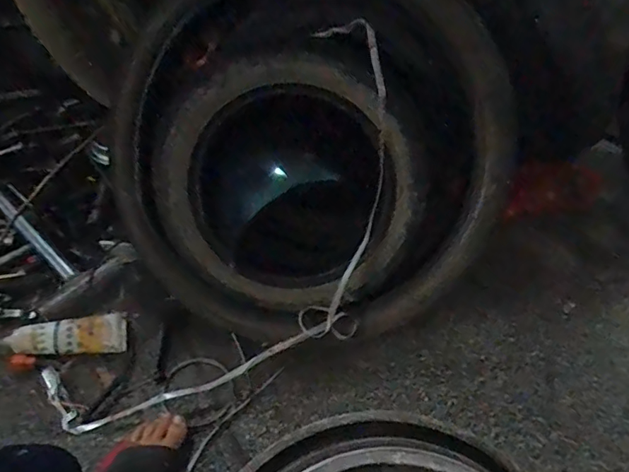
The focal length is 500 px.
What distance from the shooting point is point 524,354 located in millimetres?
784

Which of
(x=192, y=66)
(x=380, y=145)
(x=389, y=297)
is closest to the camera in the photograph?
(x=380, y=145)

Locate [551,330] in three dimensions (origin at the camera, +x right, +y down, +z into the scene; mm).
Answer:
(389, 155, 814)

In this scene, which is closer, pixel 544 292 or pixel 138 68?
pixel 138 68

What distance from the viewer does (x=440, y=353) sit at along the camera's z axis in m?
0.771

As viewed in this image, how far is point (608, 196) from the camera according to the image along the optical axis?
1.011 metres

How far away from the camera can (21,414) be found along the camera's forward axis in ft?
2.391

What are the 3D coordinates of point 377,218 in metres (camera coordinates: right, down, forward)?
(0.085, -0.023, 0.666)

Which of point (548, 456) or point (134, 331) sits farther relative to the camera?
point (134, 331)

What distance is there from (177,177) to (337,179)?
216mm

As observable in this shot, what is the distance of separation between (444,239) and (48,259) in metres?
0.673

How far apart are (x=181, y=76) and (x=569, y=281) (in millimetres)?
752

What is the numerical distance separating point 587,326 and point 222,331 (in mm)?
595

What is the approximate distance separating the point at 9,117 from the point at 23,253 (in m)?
0.487

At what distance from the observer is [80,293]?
80.3 centimetres

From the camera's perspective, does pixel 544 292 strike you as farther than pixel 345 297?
Yes

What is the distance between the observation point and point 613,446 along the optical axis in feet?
2.276

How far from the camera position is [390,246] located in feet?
2.230

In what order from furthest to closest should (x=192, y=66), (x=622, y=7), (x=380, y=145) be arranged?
(x=622, y=7)
(x=192, y=66)
(x=380, y=145)

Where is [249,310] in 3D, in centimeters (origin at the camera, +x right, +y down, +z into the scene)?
(-9.7, 11.1, 73.6)

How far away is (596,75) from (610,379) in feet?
2.044

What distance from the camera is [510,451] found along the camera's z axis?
2.230 ft

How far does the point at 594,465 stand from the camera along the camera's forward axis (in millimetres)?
678
